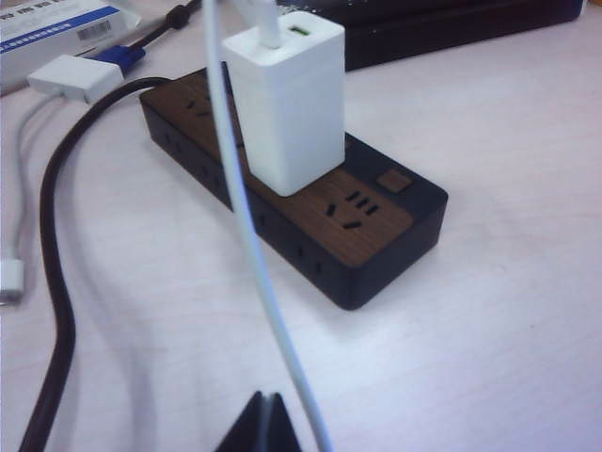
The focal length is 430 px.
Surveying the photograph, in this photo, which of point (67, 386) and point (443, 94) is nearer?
point (67, 386)

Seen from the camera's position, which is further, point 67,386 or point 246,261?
point 246,261

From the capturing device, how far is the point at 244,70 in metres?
0.169

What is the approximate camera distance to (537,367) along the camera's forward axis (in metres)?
0.179

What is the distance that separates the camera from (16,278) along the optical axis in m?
0.209

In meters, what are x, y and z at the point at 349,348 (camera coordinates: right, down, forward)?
(0.018, 0.053, 0.187)

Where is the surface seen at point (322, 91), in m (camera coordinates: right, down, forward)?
(0.006, -0.057, 0.182)

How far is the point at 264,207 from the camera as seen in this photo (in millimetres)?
209

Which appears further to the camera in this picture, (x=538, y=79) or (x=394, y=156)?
(x=538, y=79)

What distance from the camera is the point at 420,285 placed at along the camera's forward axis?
20.7cm

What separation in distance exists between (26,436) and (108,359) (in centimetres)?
4.2

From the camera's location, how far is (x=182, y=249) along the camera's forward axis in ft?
0.747

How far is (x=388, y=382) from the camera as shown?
176 millimetres

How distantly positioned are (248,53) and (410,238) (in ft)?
0.344

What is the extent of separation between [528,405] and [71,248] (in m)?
0.230

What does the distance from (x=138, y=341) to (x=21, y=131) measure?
0.684 ft

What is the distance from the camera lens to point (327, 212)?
0.198 meters

